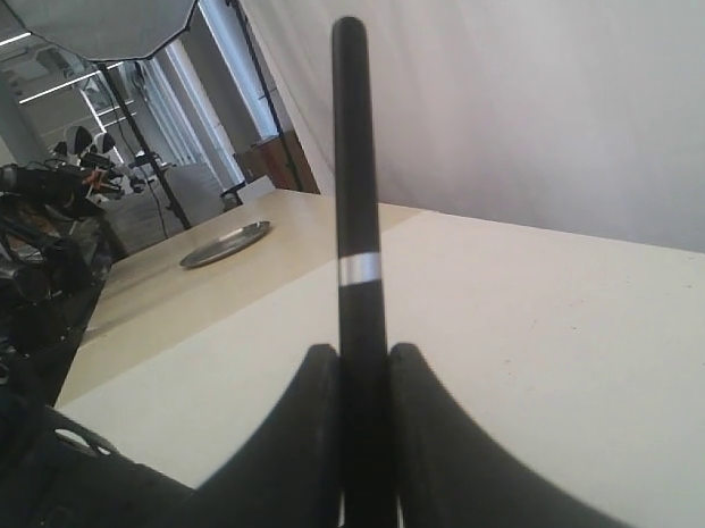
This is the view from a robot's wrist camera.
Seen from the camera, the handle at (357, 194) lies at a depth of 4.5 inches.
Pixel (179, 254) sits 70.7 inches from the camera.
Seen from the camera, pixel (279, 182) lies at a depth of 117.5 inches.
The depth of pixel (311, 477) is 2.9 inches.
